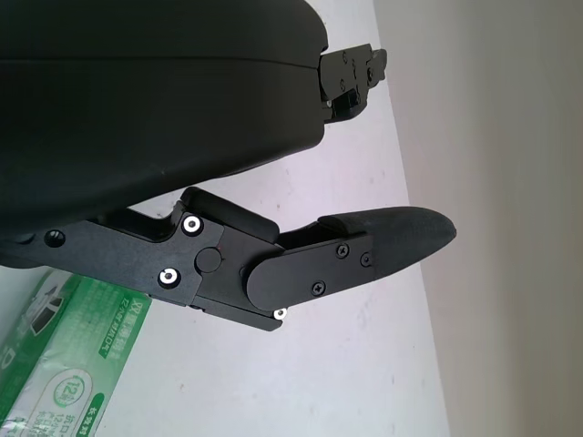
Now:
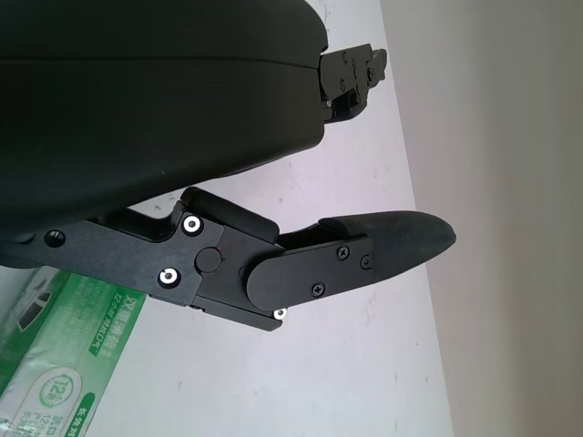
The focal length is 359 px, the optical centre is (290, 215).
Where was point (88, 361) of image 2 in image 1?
[98, 363]
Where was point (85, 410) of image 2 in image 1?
[95, 409]
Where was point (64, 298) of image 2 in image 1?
[75, 303]
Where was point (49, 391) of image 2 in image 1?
[62, 391]
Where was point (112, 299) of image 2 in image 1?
[120, 303]
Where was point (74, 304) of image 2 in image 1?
[84, 309]
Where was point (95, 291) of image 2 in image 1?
[104, 297]
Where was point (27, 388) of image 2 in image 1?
[42, 388]
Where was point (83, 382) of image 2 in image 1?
[93, 383]
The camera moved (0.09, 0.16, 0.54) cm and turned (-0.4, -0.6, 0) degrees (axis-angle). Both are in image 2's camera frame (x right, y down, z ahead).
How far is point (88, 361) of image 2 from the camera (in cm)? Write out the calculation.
Same point in image 1: (98, 363)
Lens distortion: small
Without the rotation = (98, 363) rotated by (0.4, 0.6, 0) degrees = (103, 359)
Parallax in x = 103 − 88 = 15 px
Pixels from centre = 103 − 290 = -187 px
Depth = (focal length × move right − pixels from centre × move ahead) / parallax = (359 × 0.09 − (-187) × 0.54) / 15 = (32.31 − (-100.98)) / 15 = 133.29 / 15 = 8.9 cm
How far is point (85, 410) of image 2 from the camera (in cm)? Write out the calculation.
Same point in image 1: (95, 409)
Lens distortion: small
Without the rotation = (95, 409) rotated by (0.4, 0.6, 0) degrees = (101, 405)
Parallax in x = 101 − 85 = 16 px
Pixels from centre = 101 − 290 = -189 px
Depth = (focal length × move right − pixels from centre × move ahead) / parallax = (359 × 0.09 − (-189) × 0.54) / 16 = (32.31 − (-102.06)) / 16 = 134.37 / 16 = 8.4 cm
